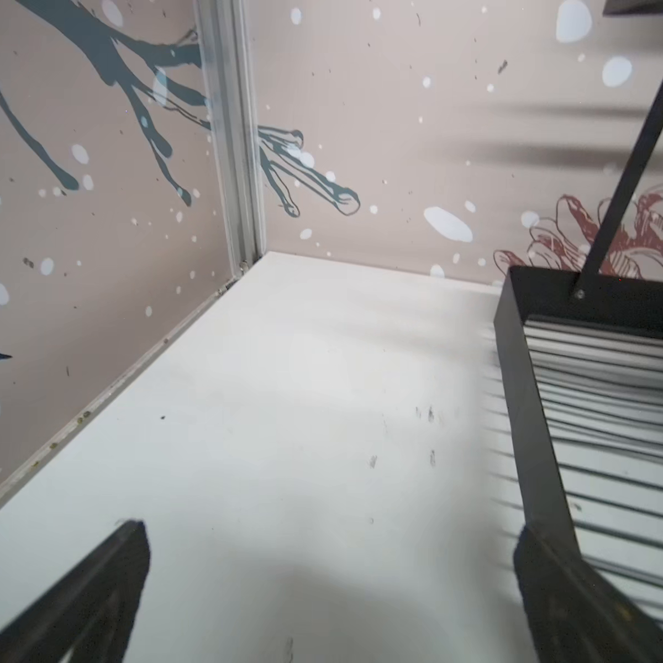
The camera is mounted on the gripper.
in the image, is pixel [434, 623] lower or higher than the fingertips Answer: Pixel [434, 623] is lower in the image.
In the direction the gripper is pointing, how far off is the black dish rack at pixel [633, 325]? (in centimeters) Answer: Roughly 22.4 centimeters ahead of the tips.
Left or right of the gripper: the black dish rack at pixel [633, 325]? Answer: Right, no doubt.
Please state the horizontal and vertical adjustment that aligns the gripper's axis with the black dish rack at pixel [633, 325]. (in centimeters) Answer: Move the gripper 27.0 centimeters right and 5.9 centimeters down.
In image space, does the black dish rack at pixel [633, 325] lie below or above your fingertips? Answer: The black dish rack at pixel [633, 325] appears above the fingertips in the 2D image.
